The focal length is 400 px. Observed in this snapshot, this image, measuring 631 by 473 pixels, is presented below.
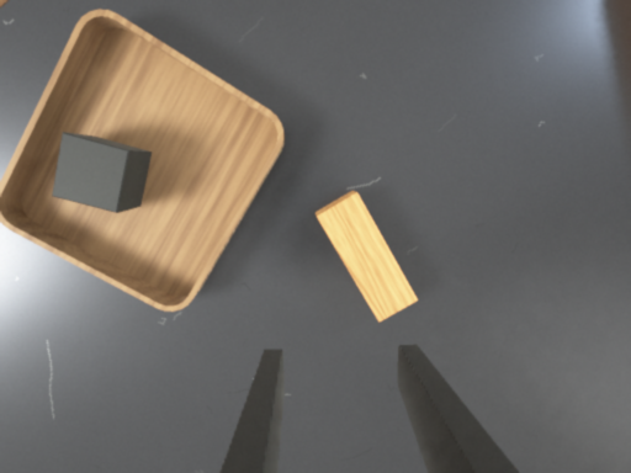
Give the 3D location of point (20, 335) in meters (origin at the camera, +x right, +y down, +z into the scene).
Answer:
(-0.165, 0.056, 0.222)

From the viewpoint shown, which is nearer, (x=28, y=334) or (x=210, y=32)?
(x=210, y=32)

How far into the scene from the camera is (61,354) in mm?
225

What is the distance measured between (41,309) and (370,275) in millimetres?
182

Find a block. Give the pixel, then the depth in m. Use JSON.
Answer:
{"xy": [366, 255], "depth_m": 0.207}

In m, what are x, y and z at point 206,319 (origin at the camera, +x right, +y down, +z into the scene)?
(-0.062, 0.047, 0.226)

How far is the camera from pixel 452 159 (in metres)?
0.22

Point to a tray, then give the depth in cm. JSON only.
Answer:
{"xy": [183, 171], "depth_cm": 20.7}

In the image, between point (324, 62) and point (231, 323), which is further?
point (231, 323)

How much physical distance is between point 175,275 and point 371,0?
0.18 metres

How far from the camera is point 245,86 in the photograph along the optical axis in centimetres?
20.4

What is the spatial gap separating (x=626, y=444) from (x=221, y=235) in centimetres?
28.7

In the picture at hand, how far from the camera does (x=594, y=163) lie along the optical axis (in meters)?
0.22

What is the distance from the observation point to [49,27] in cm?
19.5

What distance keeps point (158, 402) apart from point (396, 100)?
0.22m

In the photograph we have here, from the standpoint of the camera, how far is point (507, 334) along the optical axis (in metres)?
0.24

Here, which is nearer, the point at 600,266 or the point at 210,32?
the point at 210,32

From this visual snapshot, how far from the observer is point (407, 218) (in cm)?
22.1

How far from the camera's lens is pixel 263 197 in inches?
8.46
